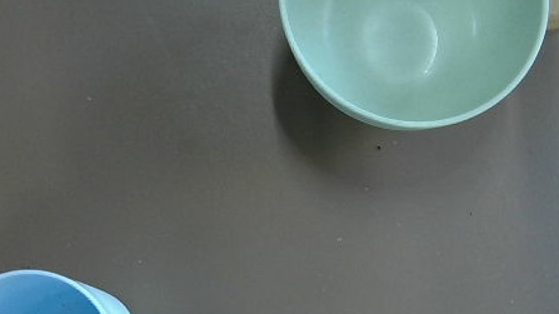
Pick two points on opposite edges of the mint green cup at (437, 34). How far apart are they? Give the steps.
Actual size ≈ 12.8 cm
Edges: (285, 34), (544, 34)
Size in the image = 544 − 285 = 259 px
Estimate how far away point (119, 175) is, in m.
0.331
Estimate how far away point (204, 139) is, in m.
0.334
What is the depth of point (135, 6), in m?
0.338
